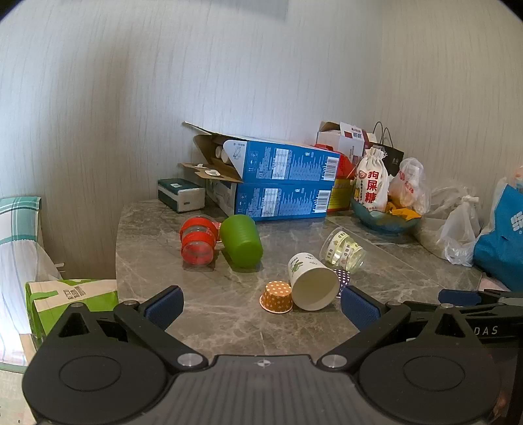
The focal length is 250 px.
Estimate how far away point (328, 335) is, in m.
0.297
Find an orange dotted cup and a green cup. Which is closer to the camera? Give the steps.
Orange dotted cup: at (277, 296), depth ≈ 32.4 cm
Green cup: at (241, 240), depth ≈ 40.8 cm
Compare the depths: 32.4 < 40.8
Closer: orange dotted cup
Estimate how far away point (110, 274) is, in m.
0.725
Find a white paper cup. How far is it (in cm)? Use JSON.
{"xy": [312, 282], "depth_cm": 32.7}
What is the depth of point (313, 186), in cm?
67.3
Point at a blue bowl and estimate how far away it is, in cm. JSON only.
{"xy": [386, 219], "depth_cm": 62.3}
